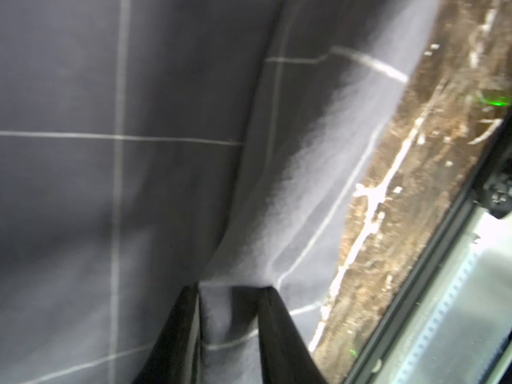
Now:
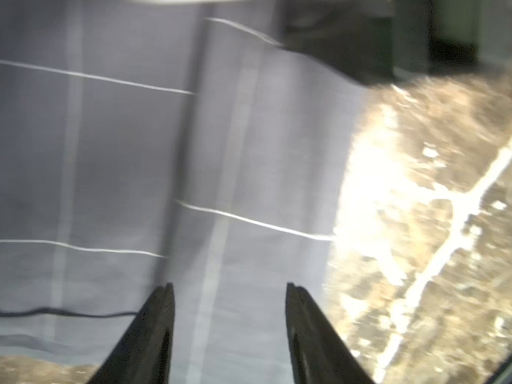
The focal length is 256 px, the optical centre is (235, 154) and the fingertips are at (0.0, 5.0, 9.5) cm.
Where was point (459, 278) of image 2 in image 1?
[368, 258]
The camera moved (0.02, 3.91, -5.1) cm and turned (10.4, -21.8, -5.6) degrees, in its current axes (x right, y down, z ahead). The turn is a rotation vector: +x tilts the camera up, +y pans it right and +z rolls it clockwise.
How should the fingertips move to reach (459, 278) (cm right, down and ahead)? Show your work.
In image 1: (368, 258)
Lens distortion: small
With the camera's turn undone = (368, 258) rotated by (-10.4, 21.8, 5.6) degrees = (544, 399)
Shift in y = 399 − 278 = 121 px
Pixels from centre = 399 − 154 = 245 px
Depth = (focal length × move down − pixels from centre × move ahead) / shift = (256 × 3.91 − 245 × (-5.1)) / 121 = (1000.96 − (-1249.5)) / 121 = 2250.46 / 121 = 18.6 cm
Right of the camera ≈ 16.4 cm
Down from the camera ≈ 8.5 cm
Offset = (right, down, depth) − fingertips = (16.4, 8.5, 18.6) − (0.0, 5.0, 9.5) = (16.4, 3.5, 9.1) cm
Between the fingers? no
